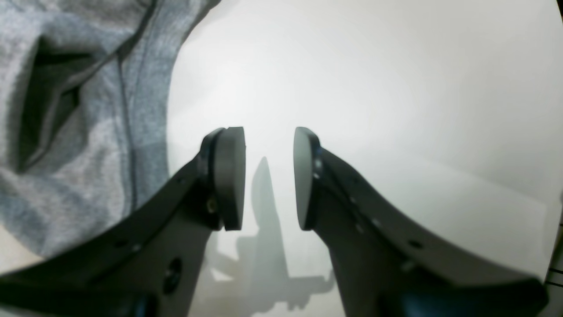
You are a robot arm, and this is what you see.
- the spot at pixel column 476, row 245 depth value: 23.6 centimeters
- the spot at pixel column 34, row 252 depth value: 12.9 centimeters
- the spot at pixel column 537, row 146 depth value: 25.1 centimeters
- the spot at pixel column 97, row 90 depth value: 12.6 centimeters
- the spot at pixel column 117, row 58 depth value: 13.1 centimeters
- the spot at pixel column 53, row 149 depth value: 12.7 centimeters
